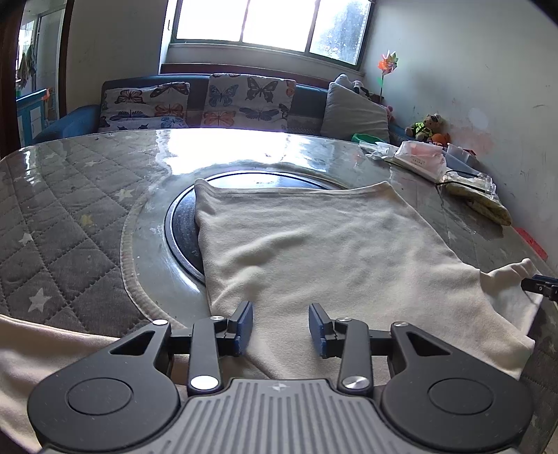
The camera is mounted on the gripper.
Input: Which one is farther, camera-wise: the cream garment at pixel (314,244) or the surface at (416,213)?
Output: The surface at (416,213).
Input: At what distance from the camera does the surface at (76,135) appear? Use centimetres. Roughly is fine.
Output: 98 centimetres.
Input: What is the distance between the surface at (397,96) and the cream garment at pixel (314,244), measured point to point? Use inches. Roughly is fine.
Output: 99 inches.
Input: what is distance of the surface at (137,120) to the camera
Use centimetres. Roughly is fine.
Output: 131 centimetres.
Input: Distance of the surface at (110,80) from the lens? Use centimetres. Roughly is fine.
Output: 124 centimetres.
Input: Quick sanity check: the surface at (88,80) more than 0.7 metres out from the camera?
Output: Yes.
